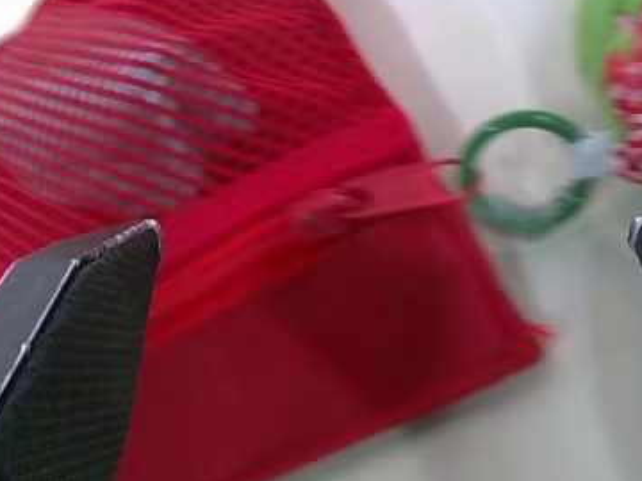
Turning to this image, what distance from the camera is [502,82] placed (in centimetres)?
13.7

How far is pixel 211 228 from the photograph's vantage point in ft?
0.446

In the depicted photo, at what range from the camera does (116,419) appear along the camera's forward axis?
0.264ft

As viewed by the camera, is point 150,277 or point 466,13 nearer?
point 150,277

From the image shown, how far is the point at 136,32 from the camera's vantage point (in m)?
0.152

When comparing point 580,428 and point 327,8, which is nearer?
point 580,428

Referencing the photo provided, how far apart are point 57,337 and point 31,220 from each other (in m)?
0.092

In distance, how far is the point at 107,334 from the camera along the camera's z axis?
7.9cm

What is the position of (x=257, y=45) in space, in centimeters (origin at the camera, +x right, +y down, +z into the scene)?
(-1.3, -4.0, 14.0)

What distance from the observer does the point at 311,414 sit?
5.11 inches

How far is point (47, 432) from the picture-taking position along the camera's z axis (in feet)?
0.214

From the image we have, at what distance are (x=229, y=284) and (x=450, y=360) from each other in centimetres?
4.3

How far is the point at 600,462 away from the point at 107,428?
0.235ft

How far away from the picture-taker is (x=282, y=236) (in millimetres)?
127

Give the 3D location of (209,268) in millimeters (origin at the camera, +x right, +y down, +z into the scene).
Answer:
(-21, 5, 133)

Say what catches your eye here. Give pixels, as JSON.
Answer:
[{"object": "green ring", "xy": [526, 175]}]

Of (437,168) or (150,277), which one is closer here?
(150,277)
